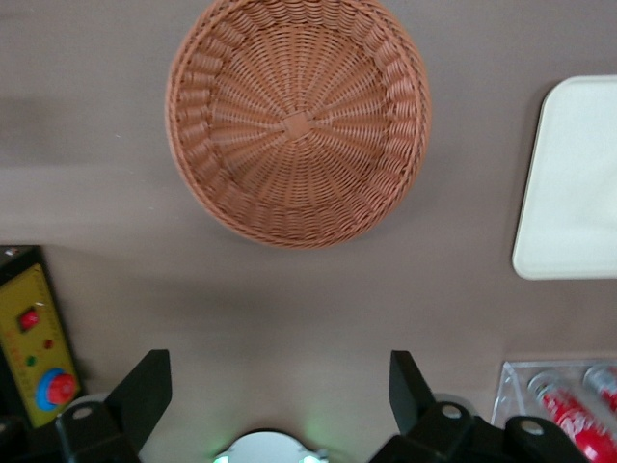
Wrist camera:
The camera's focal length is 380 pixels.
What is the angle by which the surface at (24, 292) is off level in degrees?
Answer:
89°
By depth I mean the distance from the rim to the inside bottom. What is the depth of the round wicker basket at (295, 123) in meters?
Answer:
0.05m
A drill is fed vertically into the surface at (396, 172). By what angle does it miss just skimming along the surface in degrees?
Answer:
28°
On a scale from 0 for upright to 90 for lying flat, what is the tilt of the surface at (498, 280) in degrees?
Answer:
90°
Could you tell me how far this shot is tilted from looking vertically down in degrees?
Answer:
21°
